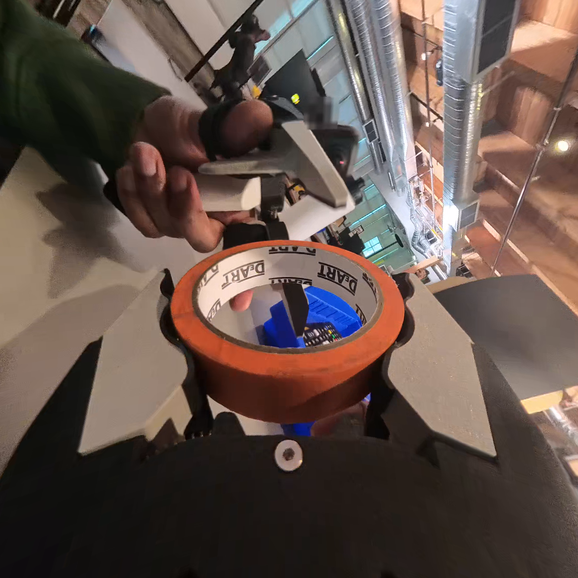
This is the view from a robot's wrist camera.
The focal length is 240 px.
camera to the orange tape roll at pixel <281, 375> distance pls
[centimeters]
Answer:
Approximately 6.9 cm
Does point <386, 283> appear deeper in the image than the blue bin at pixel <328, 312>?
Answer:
No
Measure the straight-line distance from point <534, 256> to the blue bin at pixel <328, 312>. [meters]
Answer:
Approximately 5.035 m
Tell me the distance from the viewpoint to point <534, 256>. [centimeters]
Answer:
Approximately 374.9 cm
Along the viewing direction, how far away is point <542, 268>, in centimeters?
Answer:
Approximately 364.6 cm
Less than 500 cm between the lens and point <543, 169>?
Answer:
Yes
